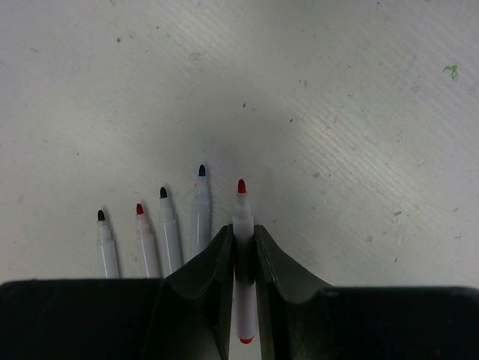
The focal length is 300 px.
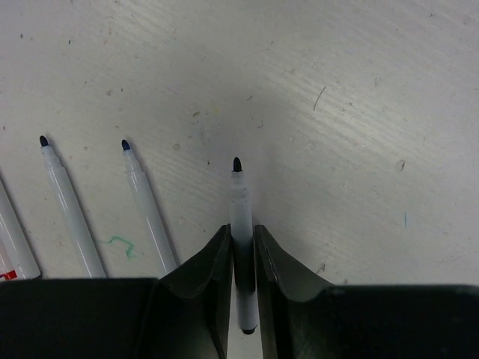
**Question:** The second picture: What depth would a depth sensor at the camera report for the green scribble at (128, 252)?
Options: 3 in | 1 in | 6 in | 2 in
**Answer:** 6 in

